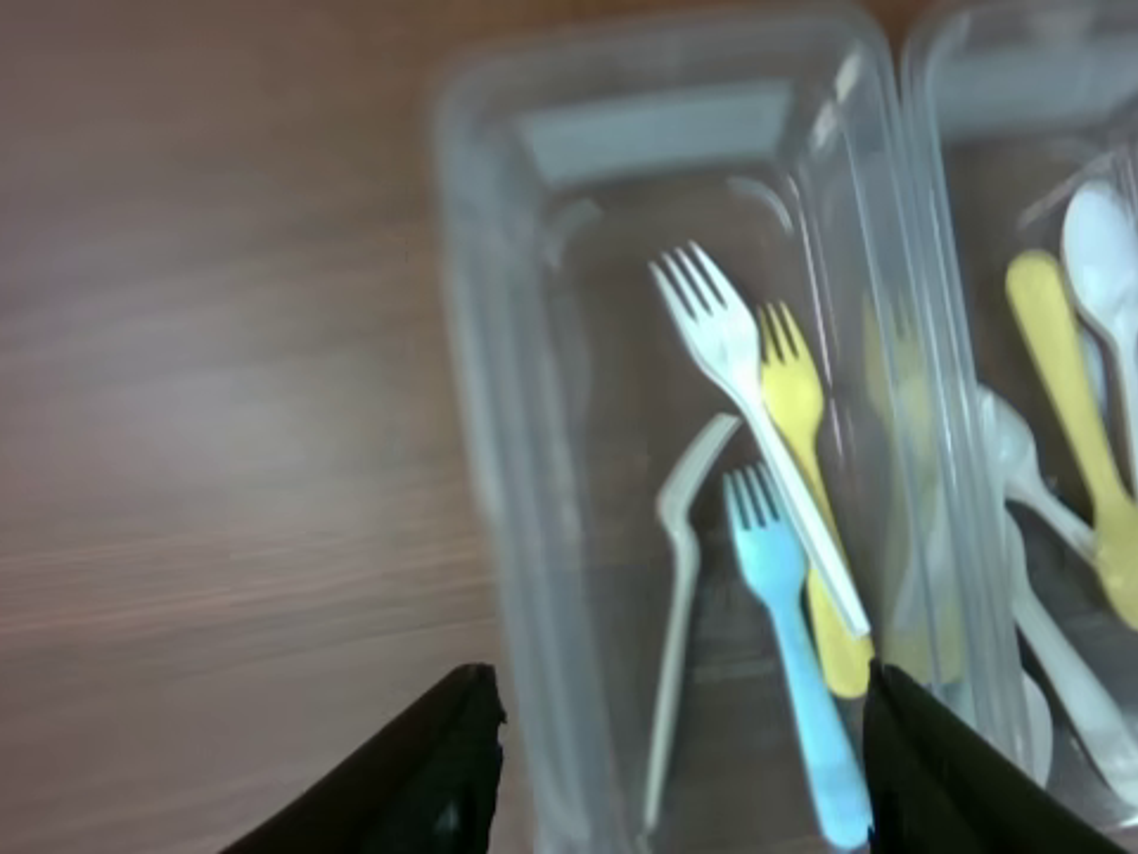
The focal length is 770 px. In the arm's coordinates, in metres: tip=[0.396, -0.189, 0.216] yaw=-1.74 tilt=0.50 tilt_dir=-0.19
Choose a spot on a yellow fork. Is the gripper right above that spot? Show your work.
Yellow fork: at (793, 387)
Spot straight below the gripper: (677, 532)
Gap right in the image: about 0.046 m
Gap up in the image: about 0.060 m
Image right, in the arm's axes = (cos(yaw), sin(yaw)) = (cos(-1.74), sin(-1.74)) = (-0.168, -0.986)
Image up, in the arm's axes = (-sin(yaw), cos(yaw)) = (0.986, -0.168)
Move = gap right * image right + gap up * image up = 0.046 * (-0.168, -0.986) + 0.060 * (0.986, -0.168) = (0.051, -0.055) m
New position = tip + move = (0.396, -0.189) + (0.051, -0.055) = (0.447, -0.244) m
Distance to move = sqrt(0.051^2 + (-0.055)^2) = 0.075 m
Lined up (within 0.02 m)? 0.075 >= 0.02, so no
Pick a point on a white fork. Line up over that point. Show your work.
White fork: at (714, 321)
Spot straight below the gripper: (677, 532)
Gap right in the image: about 0.014 m
Gap up in the image: about 0.086 m
Image right, in the arm's axes = (cos(yaw), sin(yaw)) = (cos(-1.74), sin(-1.74)) = (-0.168, -0.986)
Image up, in the arm's axes = (-sin(yaw), cos(yaw)) = (0.986, -0.168)
Move = gap right * image right + gap up * image up = 0.014 * (-0.168, -0.986) + 0.086 * (0.986, -0.168) = (0.082, -0.028) m
New position = tip + move = (0.396, -0.189) + (0.082, -0.028) = (0.478, -0.217) m
Distance to move = sqrt(0.082^2 + (-0.028)^2) = 0.087 m
Lined up already (within 0.02 m)? 0.087 >= 0.02, so no
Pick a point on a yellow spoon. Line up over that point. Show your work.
Yellow spoon: at (1136, 546)
Spot straight below the gripper: (677, 532)
Gap right in the image: about 0.185 m
Gap up in the image: about -0.003 m
Image right, in the arm's axes = (cos(yaw), sin(yaw)) = (cos(-1.74), sin(-1.74)) = (-0.168, -0.986)
Image up, in the arm's axes = (-sin(yaw), cos(yaw)) = (0.986, -0.168)
Move = gap right * image right + gap up * image up = 0.185 * (-0.168, -0.986) + (-0.003) * (0.986, -0.168) = (-0.034, -0.182) m
New position = tip + move = (0.396, -0.189) + (-0.034, -0.182) = (0.362, -0.371) m
Distance to move = sqrt((-0.034)^2 + (-0.182)^2) = 0.185 m
Lined up already (within 0.02 m)? 0.185 >= 0.02, so no
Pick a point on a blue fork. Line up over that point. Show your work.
Blue fork: at (766, 544)
Spot straight below the gripper: (677, 532)
Gap right in the image: about 0.037 m
Gap up in the image: about -0.005 m
Image right, in the arm's axes = (cos(yaw), sin(yaw)) = (cos(-1.74), sin(-1.74)) = (-0.168, -0.986)
Image up, in the arm's axes = (-sin(yaw), cos(yaw)) = (0.986, -0.168)
Move = gap right * image right + gap up * image up = 0.037 * (-0.168, -0.986) + (-0.005) * (0.986, -0.168) = (-0.011, -0.036) m
New position = tip + move = (0.396, -0.189) + (-0.011, -0.036) = (0.385, -0.225) m
Distance to move = sqrt((-0.011)^2 + (-0.036)^2) = 0.038 m
Lined up already (within 0.02 m)? 0.038 >= 0.02, so no
